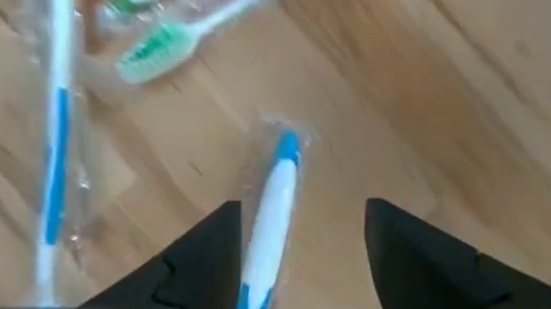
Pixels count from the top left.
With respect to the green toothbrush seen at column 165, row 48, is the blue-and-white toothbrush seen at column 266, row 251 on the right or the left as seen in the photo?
right

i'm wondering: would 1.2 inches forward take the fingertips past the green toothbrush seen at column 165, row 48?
no

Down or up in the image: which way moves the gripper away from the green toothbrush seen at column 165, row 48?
down

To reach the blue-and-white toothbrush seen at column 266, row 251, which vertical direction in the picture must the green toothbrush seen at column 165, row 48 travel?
down

